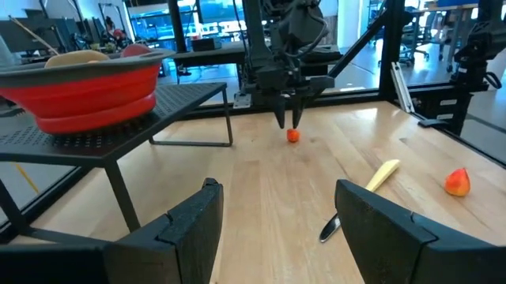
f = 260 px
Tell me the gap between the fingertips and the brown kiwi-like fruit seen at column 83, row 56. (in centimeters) roughly 30.3cm
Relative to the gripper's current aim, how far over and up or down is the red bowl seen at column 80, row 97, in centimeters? 18.9cm to the left and 1.3cm up
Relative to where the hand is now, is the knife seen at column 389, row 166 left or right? right
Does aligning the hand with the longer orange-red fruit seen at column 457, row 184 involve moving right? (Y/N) Y
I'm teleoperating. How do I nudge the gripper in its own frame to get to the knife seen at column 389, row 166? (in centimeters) 20.0cm to the right, 11.4cm down and 26.8cm forward
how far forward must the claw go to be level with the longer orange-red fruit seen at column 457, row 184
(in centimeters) roughly 20.2cm
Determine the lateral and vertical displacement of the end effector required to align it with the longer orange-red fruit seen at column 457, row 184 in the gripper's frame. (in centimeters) 25.7cm to the right and 10.9cm down
